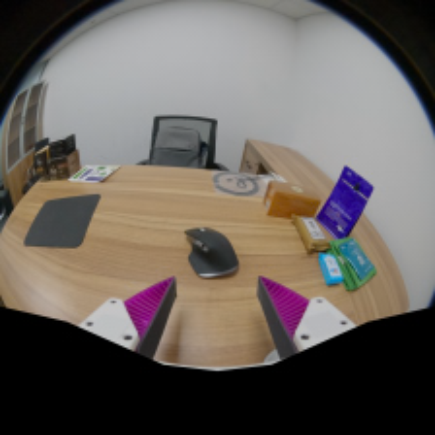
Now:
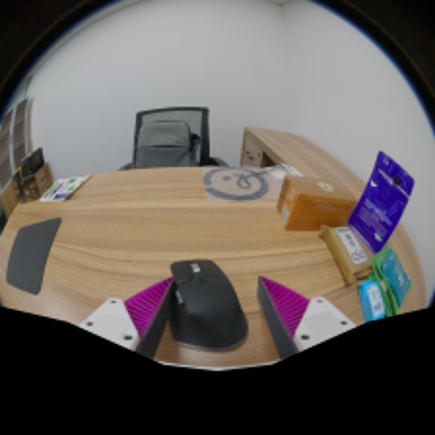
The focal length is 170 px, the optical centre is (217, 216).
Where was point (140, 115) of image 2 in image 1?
[158, 119]
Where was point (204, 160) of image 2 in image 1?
[209, 164]
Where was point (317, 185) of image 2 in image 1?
[291, 187]
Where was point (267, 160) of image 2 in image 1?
[261, 169]
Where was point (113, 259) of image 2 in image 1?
[154, 221]
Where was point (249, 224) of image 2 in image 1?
[243, 209]
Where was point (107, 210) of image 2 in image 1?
[143, 192]
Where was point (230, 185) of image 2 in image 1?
[231, 184]
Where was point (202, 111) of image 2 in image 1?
[212, 122]
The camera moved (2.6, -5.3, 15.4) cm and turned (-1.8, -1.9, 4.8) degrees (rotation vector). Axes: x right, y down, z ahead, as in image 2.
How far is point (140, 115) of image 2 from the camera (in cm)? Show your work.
Same point in image 1: (158, 119)
Lens distortion: too large to triangulate
Estimated depth ≈ 76.7 cm
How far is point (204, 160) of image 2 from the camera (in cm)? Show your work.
Same point in image 1: (209, 164)
Lens distortion: small
With the camera's turn undone = (209, 164) rotated by (1.8, 1.9, -4.8) degrees = (210, 159)
Disparity in x = 210 − 204 = 6 px, too small to triangulate
Estimated depth ≈ 88.7 cm
